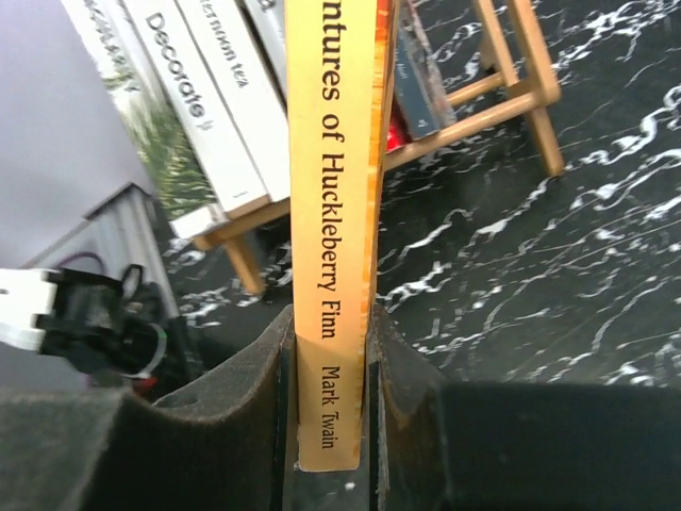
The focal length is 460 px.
The depth at the spot at (250, 83) is 38.5 centimeters.
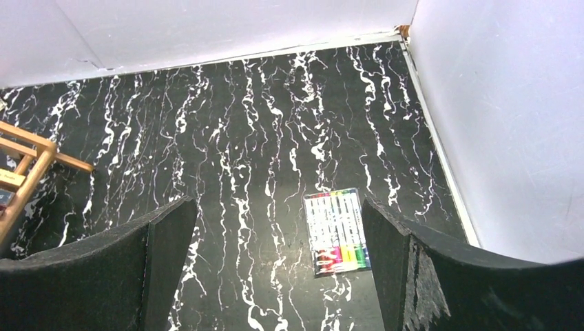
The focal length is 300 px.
The depth at the spot at (454, 292) is 6.6 centimeters.
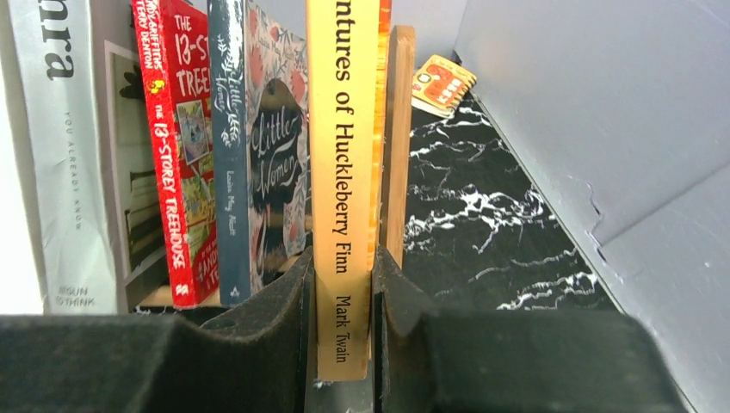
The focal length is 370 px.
The depth at the spot at (212, 64) is 22.0 centimeters.
